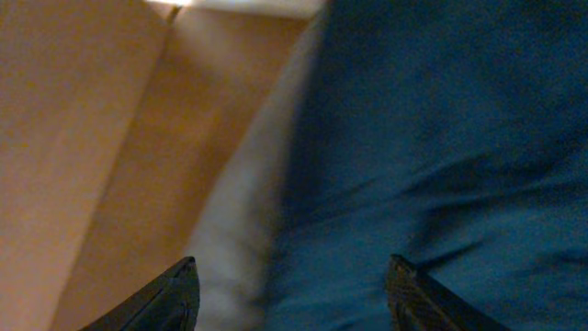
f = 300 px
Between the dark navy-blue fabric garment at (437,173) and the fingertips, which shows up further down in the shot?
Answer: the fingertips
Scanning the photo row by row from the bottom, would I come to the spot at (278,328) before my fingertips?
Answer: yes
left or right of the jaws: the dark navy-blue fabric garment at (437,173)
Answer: right
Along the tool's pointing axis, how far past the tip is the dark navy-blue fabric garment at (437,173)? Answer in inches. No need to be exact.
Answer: 3 in
